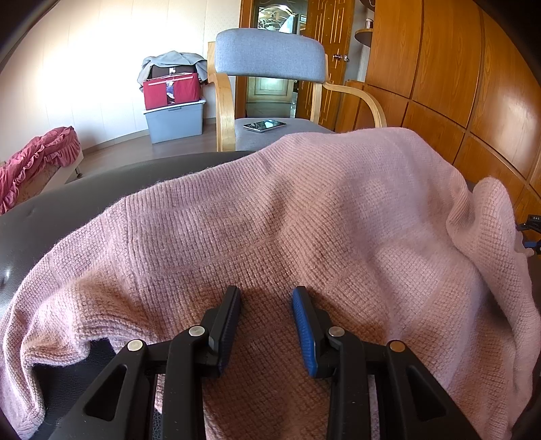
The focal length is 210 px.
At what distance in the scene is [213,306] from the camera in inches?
4.05

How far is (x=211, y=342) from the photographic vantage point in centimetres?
6.8

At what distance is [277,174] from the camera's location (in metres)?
0.16

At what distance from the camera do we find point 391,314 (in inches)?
3.76

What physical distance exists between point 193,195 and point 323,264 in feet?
0.34

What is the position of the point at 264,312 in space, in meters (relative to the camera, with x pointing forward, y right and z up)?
(0.104, -0.001, -0.039)

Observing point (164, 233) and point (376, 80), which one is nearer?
point (164, 233)

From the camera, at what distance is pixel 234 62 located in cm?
56.0

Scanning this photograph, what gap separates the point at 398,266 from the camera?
11.5 centimetres

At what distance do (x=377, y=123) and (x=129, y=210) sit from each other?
0.70 meters

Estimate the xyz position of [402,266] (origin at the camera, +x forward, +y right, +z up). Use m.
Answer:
(0.114, 0.089, -0.019)

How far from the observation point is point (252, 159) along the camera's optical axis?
0.17 meters

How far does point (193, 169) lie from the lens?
242 mm

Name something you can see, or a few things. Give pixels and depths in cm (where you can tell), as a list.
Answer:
- grey chair (267,54)
- pink sweater (304,243): 12.4 cm
- phone (264,125): 63.6 cm

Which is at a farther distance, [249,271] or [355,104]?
[355,104]

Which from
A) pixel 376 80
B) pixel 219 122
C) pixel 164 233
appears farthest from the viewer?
pixel 376 80

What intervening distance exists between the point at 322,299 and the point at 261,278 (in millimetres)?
36

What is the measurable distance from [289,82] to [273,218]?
3719 millimetres
